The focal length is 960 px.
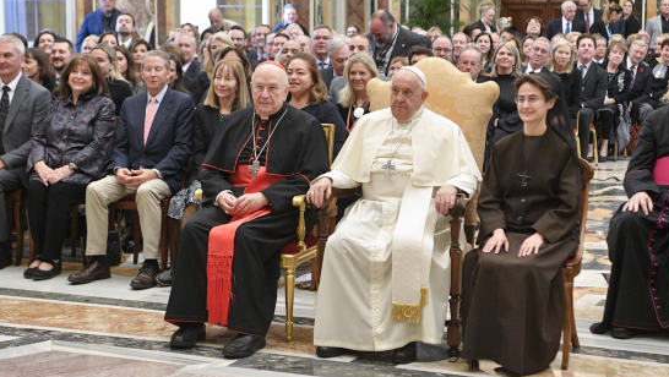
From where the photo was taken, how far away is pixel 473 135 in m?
4.95

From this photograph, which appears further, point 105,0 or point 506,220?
point 105,0

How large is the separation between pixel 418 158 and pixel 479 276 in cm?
69

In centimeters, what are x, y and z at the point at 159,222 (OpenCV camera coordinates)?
(-100, 19, 552)

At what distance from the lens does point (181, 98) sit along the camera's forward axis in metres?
5.75

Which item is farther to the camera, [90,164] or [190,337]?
[90,164]

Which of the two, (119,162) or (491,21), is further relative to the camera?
(491,21)

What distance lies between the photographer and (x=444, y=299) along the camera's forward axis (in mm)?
4217

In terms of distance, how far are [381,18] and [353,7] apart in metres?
6.89

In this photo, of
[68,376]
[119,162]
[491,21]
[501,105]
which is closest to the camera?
[68,376]

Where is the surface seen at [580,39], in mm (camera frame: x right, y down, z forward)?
(2549, -1544, 9902)

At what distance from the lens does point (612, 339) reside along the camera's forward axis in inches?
174

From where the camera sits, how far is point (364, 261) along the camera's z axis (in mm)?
4190

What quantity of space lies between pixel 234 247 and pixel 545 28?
10141 mm

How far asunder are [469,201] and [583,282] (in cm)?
151

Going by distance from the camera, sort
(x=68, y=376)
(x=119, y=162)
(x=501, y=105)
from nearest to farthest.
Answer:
(x=68, y=376) < (x=119, y=162) < (x=501, y=105)

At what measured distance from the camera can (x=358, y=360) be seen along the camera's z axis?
416 centimetres

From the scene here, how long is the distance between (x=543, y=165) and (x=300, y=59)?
1784mm

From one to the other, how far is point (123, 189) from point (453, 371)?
8.21ft

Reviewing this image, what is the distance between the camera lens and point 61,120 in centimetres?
581

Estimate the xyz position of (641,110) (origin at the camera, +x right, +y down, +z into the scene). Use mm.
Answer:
(3192, -809, 9949)

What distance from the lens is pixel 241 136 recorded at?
488 cm

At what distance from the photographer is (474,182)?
14.0 ft
